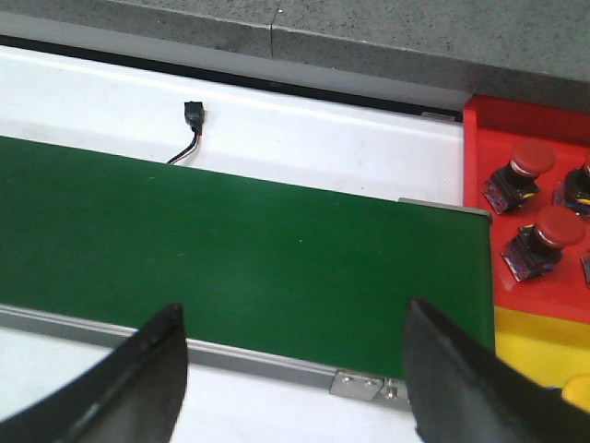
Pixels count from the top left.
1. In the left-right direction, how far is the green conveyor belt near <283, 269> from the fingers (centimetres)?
left 1.1 cm
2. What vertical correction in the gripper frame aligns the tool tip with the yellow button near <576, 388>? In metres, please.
down 0.145 m
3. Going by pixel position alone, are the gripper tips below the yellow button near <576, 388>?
no
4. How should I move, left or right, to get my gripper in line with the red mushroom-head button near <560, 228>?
right
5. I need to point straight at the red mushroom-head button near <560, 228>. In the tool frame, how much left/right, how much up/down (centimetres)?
right 20.9 cm, down 7.0 cm
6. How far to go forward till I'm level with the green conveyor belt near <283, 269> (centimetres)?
about 21.5 cm
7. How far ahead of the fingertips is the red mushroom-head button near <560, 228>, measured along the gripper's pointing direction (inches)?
about 9.5 in
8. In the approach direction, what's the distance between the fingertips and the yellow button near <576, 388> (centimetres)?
about 14.6 cm
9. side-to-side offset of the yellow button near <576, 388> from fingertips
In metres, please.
right 0.185 m
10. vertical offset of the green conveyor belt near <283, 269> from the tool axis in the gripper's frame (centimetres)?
down 9.5 cm
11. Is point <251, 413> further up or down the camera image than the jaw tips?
down
